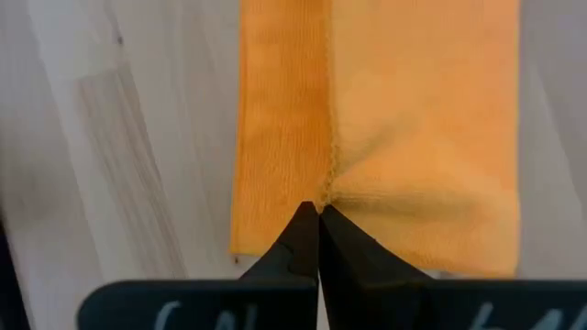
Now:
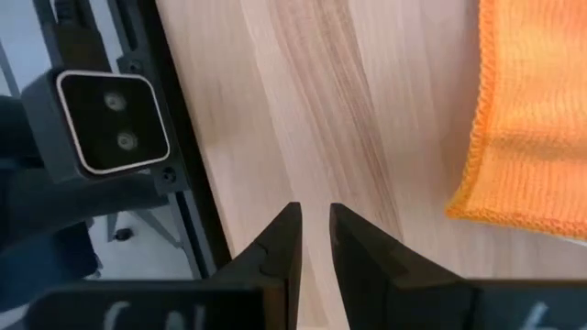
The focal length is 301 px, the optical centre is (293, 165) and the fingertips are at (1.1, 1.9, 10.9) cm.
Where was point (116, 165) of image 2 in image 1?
out of view
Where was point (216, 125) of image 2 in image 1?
[27, 212]
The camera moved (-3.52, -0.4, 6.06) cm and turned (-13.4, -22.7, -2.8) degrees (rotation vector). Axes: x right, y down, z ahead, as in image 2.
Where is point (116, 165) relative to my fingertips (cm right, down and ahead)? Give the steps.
Match in image 1: out of view, so can't triangulate
Estimated depth: about 12.5 cm
Right of the camera = (x - centre x) * depth / focal length = (116 - 293) * 12.5 / 301 = -7.4 cm
Down from the camera = (y - centre y) * depth / focal length = (165 - 165) * 12.5 / 301 = 0.0 cm
From the fingertips = (right, down, depth) - fingertips = (-7.4, 0.0, 12.5) - (1.1, 1.9, 10.9) = (-8.5, -1.9, 1.6) cm
Would the fingertips close on that exact spot? no
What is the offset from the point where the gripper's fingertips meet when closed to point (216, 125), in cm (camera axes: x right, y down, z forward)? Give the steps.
Match in image 1: (27, 212)
Lens distortion: small, but the shift is too small to rely on once the turn is undone
Estimated depth: about 15.5 cm
Right of the camera = (x - centre x) * depth / focal length = (216 - 293) * 15.5 / 301 = -4.0 cm
Down from the camera = (y - centre y) * depth / focal length = (125 - 165) * 15.5 / 301 = -2.1 cm
From the fingertips = (right, down, depth) - fingertips = (-4.0, -2.1, 15.5) - (1.1, 1.9, 10.9) = (-5.1, -4.0, 4.6) cm
Would the fingertips close on that exact spot? no
